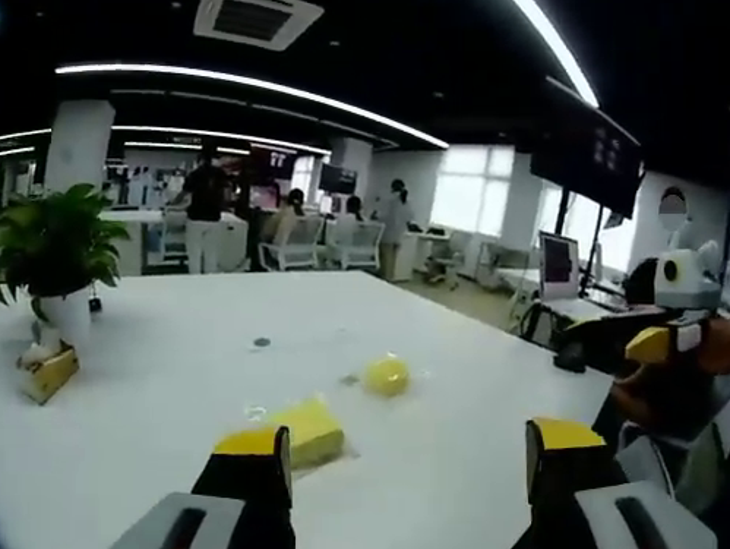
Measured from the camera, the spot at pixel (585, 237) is 155.5 inches away.
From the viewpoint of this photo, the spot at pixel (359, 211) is 137.9 inches away.
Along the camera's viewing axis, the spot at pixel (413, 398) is 20.4 inches out.
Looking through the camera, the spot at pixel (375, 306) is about 39.7 inches away.
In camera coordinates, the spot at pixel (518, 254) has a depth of 185.0 inches.
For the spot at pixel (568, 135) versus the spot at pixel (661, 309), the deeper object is the spot at pixel (568, 135).
